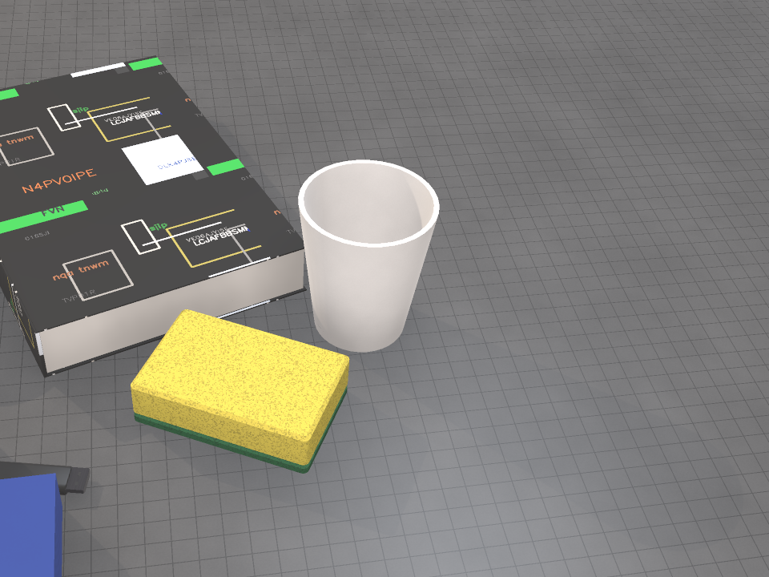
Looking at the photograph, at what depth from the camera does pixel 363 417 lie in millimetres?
604

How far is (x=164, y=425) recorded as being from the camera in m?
0.582

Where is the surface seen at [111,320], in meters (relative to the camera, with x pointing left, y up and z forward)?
(0.153, -0.018, 0.609)

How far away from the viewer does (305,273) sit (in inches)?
27.10

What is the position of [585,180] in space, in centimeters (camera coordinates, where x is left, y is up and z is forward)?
(-14.6, 7.8, 78.5)

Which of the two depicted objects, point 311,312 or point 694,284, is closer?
point 311,312

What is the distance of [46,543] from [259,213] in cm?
25.1

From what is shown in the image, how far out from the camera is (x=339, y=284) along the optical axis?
0.599 meters

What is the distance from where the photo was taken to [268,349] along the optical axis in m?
0.596

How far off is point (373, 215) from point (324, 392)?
0.404 feet

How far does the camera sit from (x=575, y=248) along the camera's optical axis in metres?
0.727

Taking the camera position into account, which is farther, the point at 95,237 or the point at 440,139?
the point at 440,139

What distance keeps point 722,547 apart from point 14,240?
43.0 cm

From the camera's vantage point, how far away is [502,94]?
0.863 m

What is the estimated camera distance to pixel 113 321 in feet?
2.004

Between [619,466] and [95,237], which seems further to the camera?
[95,237]

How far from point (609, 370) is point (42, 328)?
0.325 m
